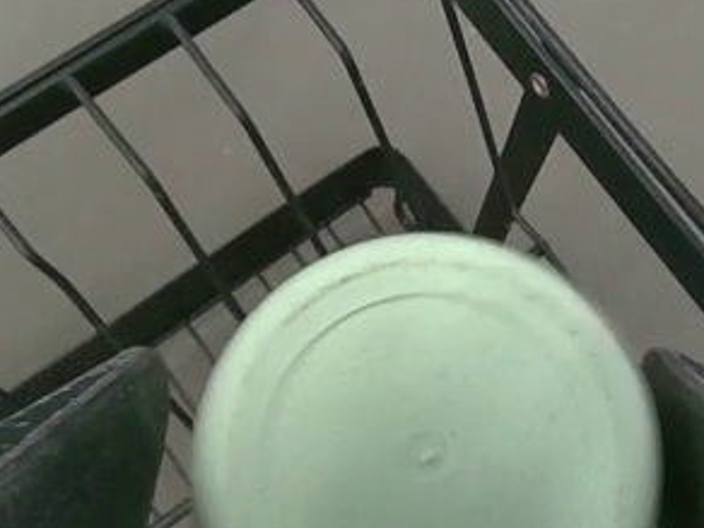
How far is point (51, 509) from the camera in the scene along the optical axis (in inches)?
4.12

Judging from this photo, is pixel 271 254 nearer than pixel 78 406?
No

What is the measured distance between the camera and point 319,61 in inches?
17.39

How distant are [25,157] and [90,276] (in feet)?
0.21

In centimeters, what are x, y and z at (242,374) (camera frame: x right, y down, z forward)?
(-1.2, 1.3, 10.9)

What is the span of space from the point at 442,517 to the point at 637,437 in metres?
0.02

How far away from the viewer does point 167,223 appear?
427 mm

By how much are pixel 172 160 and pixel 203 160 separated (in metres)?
0.01

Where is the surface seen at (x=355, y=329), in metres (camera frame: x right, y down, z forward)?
(0.001, 0.007, 0.109)

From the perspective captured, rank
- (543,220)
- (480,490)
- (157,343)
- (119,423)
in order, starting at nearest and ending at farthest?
(480,490), (119,423), (157,343), (543,220)

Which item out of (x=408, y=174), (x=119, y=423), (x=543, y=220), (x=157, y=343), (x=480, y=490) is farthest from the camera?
(x=543, y=220)

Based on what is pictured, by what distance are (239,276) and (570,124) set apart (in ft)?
0.73

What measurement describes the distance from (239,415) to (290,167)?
0.33 m

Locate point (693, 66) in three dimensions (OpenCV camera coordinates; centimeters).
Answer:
(16.2, -9.4, 43.5)

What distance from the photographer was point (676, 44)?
43.7 centimetres

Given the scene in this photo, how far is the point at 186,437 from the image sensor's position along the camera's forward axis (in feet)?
1.29

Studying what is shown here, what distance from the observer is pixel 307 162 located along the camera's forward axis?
1.411 feet

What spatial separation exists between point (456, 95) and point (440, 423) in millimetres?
346

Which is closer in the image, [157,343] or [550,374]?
[550,374]

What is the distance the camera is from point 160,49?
19.1 centimetres

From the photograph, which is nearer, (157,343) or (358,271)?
(358,271)

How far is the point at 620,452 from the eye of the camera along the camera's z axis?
0.340 ft

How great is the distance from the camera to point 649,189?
17.4 cm
